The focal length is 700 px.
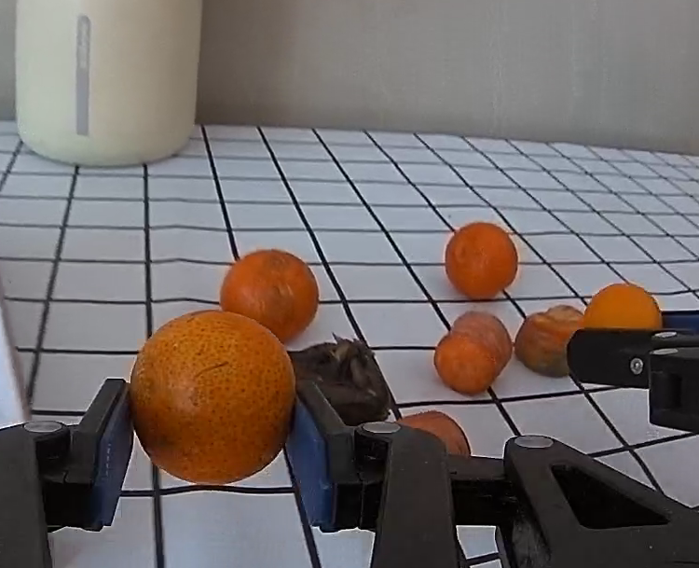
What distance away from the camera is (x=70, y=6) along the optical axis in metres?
0.39

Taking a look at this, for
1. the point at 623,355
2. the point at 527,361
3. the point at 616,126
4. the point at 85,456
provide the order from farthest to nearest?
the point at 616,126 → the point at 527,361 → the point at 623,355 → the point at 85,456

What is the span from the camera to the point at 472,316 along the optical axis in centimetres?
30.2

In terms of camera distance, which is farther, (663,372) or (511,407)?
(511,407)

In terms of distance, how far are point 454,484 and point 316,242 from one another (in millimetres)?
307

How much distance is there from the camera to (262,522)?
21.4 centimetres

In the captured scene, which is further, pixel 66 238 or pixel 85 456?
pixel 66 238

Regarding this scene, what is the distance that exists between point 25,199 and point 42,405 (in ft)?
0.65

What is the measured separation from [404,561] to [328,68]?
22.51 inches

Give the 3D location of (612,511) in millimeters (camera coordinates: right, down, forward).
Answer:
(36, 30, 86)

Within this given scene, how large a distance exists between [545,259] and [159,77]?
27.8 centimetres

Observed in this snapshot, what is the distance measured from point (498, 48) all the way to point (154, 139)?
0.35 m

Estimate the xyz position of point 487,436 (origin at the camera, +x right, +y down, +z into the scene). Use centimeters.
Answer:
(5.6, 6.0, 27.0)

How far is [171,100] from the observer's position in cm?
45.8

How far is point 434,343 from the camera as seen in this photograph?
12.79 inches

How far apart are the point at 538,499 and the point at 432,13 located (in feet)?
1.92

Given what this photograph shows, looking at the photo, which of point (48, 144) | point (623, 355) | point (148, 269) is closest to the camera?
point (623, 355)

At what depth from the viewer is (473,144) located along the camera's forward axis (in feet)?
2.04

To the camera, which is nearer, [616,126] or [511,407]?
[511,407]

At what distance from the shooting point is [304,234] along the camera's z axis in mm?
407

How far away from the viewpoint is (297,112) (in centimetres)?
61.1

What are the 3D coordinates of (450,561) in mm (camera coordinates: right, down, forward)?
(12, 30, 73)

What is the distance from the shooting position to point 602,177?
59.4 centimetres
